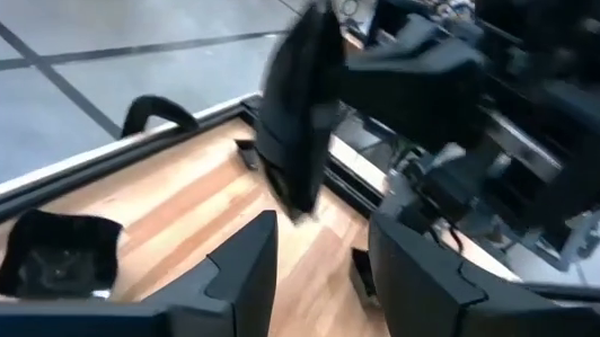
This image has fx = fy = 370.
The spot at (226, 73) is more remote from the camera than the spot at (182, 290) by 2.692 m.
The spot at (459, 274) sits 0.070 m from the camera.
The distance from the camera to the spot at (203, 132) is 0.596 m.
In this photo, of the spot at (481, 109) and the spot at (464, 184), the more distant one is the spot at (464, 184).
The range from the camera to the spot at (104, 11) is 2.533 m.
